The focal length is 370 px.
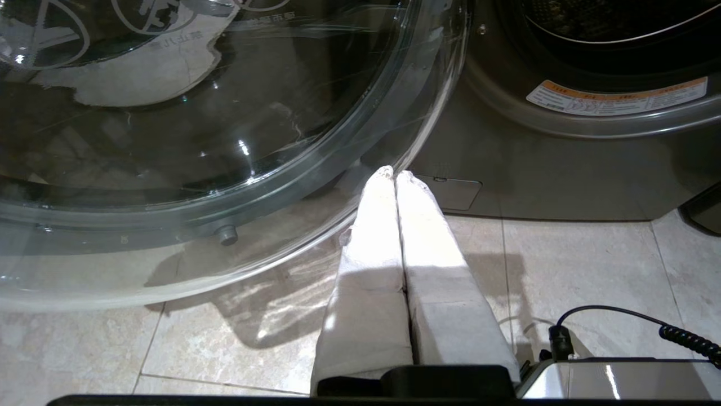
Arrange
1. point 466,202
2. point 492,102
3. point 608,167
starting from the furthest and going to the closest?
1. point 466,202
2. point 608,167
3. point 492,102

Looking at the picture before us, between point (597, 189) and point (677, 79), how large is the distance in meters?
0.239

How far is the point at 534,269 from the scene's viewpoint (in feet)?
2.464

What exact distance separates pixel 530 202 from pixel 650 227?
31.4 centimetres

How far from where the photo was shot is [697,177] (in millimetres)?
645

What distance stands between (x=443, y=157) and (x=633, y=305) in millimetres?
496

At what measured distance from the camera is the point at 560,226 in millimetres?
801

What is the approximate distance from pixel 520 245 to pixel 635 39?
415 mm

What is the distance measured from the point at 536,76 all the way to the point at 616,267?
1.607 feet

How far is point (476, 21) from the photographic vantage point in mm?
437

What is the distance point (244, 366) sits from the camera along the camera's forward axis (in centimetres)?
65.9

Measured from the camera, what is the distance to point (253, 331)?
2.260ft

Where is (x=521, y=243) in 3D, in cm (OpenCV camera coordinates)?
(34.8, 7.6, 78.0)

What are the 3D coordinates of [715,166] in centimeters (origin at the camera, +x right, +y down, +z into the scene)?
(61.1, -7.2, 61.8)

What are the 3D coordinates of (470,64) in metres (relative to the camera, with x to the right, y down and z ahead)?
(0.149, -0.194, 0.489)

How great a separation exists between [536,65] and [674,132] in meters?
0.244

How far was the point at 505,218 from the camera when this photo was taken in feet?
2.638

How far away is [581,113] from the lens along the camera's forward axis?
0.551 m

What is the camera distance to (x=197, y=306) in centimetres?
71.3

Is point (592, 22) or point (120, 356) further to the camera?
point (120, 356)

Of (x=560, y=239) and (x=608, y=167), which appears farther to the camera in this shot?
(x=560, y=239)

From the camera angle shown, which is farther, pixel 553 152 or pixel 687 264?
pixel 687 264

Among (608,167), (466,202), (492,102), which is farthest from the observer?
(466,202)
